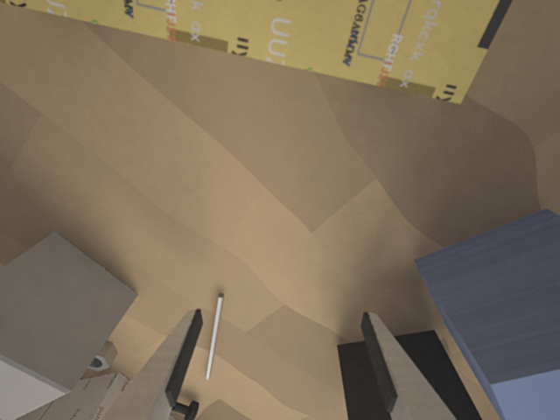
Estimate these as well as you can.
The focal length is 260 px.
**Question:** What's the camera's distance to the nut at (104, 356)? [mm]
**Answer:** 137

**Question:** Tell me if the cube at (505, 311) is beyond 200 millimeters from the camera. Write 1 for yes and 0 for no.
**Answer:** 0

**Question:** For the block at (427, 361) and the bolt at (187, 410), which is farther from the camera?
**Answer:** bolt

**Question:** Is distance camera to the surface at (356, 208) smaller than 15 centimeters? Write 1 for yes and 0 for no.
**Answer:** 1

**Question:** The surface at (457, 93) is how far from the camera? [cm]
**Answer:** 6.1

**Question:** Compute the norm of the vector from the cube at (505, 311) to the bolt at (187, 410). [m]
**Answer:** 0.184

